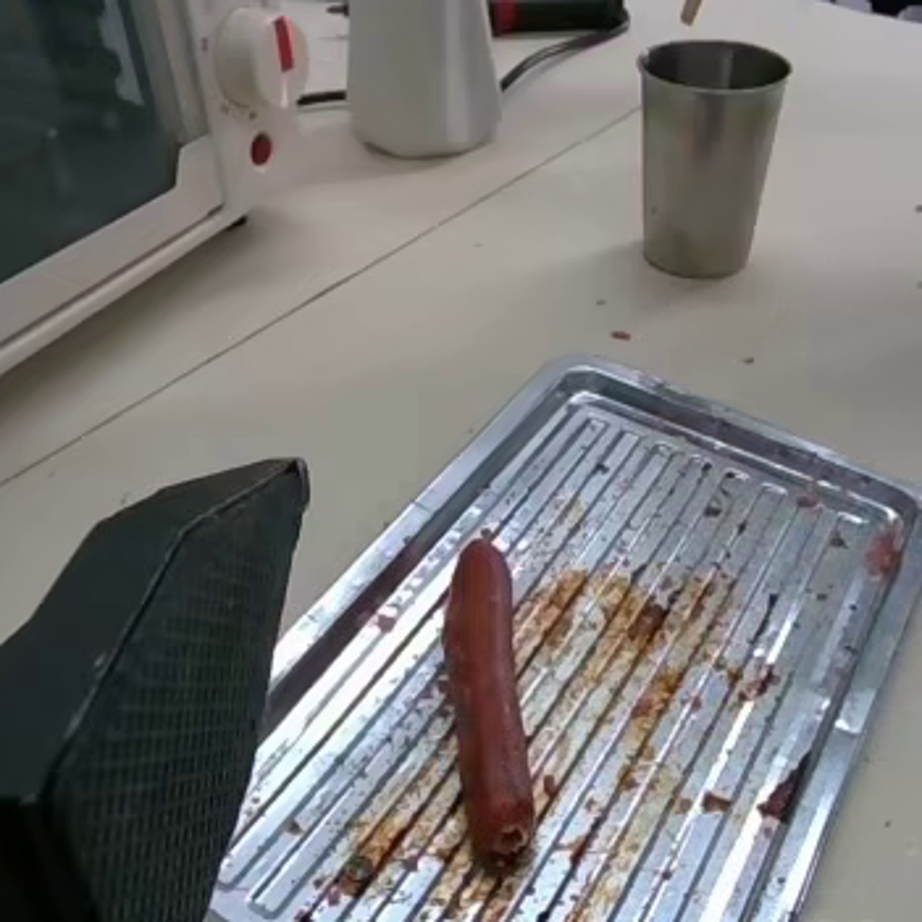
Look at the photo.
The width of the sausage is 1.6 centimeters.
